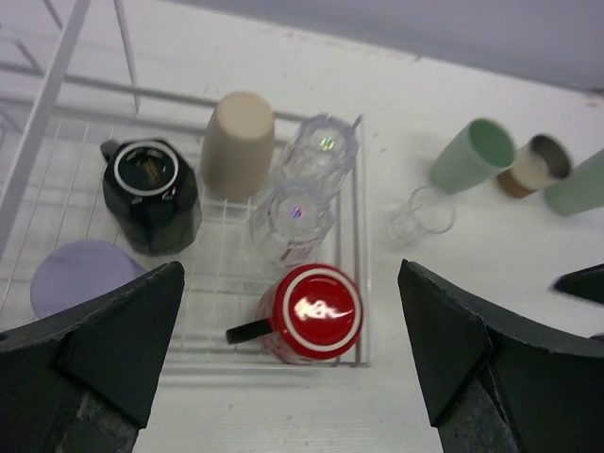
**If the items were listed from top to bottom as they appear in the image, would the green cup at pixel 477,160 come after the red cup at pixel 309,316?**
no

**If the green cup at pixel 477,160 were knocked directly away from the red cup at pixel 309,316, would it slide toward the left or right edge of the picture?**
right

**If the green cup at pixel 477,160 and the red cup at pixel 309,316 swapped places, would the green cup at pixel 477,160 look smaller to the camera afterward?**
no

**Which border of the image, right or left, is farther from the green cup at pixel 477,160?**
left

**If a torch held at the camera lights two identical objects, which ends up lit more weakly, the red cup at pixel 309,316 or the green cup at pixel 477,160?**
the green cup

